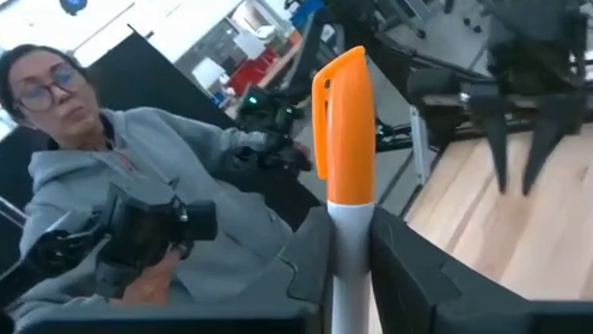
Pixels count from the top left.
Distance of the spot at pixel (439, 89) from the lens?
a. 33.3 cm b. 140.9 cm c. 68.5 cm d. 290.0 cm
a
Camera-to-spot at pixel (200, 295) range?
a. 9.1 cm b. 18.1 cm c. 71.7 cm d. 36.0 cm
c
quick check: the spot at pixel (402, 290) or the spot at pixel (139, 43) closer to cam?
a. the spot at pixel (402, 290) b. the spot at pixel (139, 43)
a
